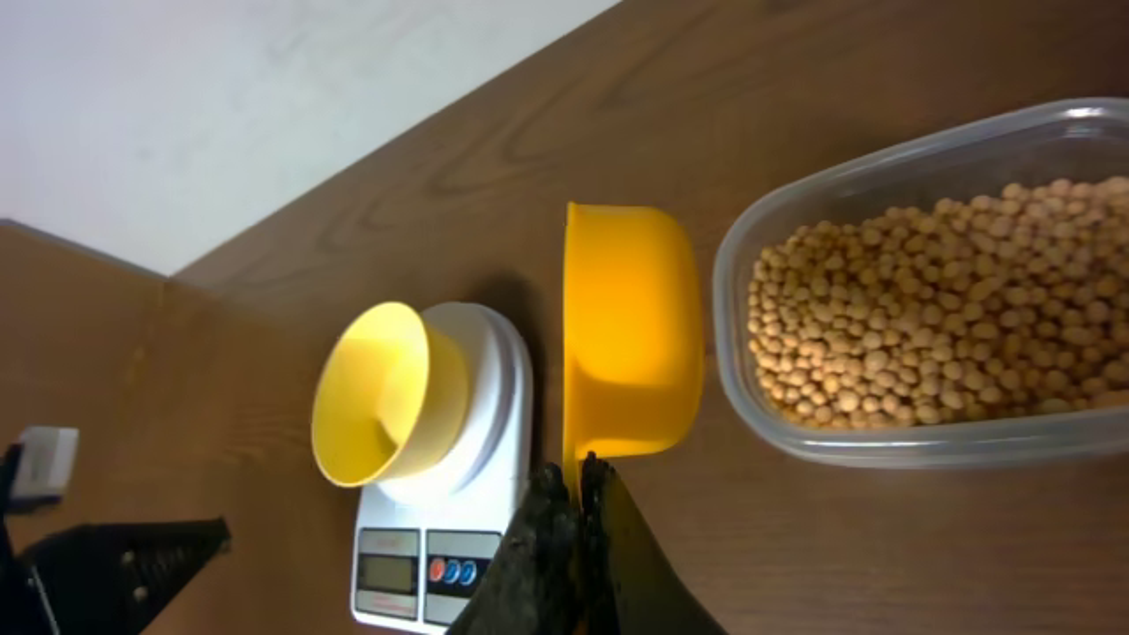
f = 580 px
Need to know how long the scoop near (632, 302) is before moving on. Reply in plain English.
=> Approximately 47 millimetres.
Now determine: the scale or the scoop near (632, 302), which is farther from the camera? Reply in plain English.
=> That would be the scale.
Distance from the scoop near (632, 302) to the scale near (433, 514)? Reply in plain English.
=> My estimate is 320 millimetres.
